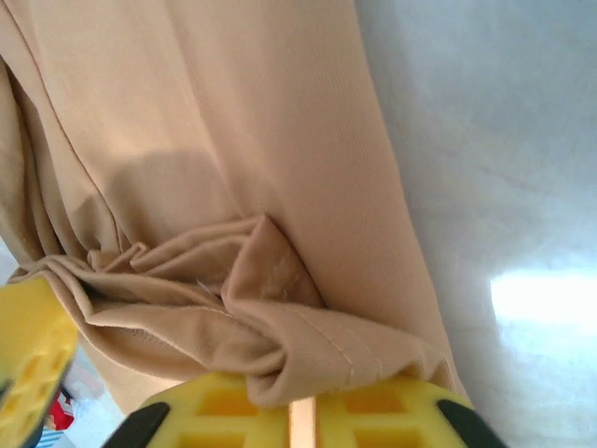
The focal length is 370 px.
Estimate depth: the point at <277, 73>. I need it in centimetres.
Depth: 7.2 centimetres.

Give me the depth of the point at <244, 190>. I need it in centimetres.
Approximately 9.2 centimetres.

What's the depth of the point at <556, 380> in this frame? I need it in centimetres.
8.9 centimetres.

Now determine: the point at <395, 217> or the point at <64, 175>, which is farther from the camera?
The point at <64, 175>.

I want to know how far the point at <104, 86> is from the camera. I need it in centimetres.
The point at <104, 86> sits about 10.6 centimetres away.

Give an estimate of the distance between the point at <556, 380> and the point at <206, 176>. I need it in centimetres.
Best guess: 10.3 centimetres.

